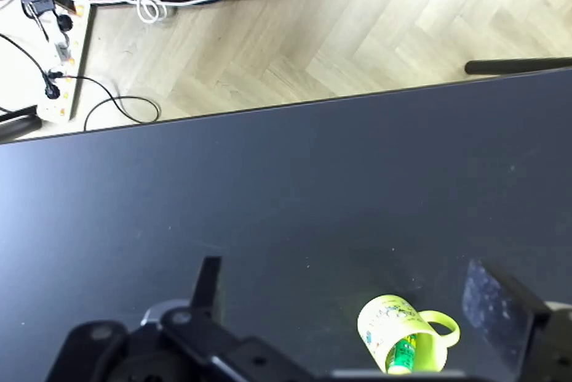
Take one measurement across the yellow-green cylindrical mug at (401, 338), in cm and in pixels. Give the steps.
Actual size ≈ 12.2 cm
Endpoints: (357, 321), (446, 355)
Size in pixels = √((446 − 357)² + (355 − 321)²) = 95 px
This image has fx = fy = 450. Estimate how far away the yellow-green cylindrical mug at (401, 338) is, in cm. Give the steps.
Depth = focal length × actual size ÷ size in pixels = 450 × 12.2 ÷ 95 = 57.8 cm
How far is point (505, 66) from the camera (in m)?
1.293
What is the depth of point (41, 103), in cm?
120.9
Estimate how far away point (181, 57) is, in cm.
123.1
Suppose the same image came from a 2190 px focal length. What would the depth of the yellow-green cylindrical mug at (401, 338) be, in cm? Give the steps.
Depth = focal length × actual size ÷ size in pixels = 2190 × 12.2 ÷ 95 = 281.2 cm
